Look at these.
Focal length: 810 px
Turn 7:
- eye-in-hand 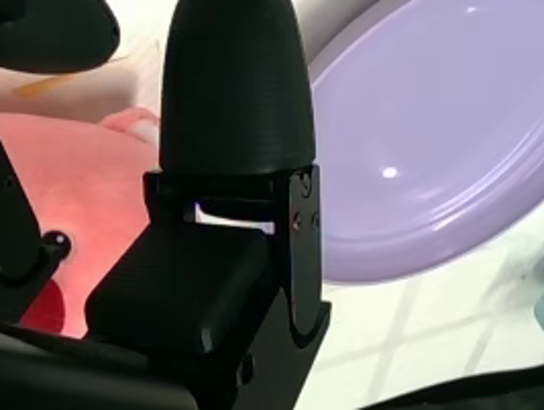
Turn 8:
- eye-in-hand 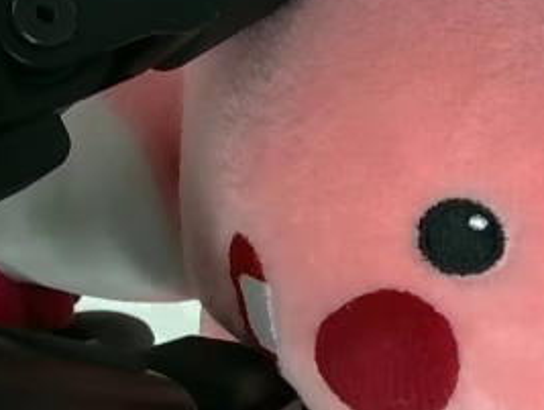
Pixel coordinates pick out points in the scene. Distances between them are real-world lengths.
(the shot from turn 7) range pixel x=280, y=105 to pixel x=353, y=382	48 cm
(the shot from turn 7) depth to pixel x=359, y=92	36 cm
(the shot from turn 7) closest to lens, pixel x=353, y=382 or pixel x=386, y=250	pixel x=386, y=250
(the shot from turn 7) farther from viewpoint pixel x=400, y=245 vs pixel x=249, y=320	pixel x=400, y=245
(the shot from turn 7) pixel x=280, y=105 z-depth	13 cm
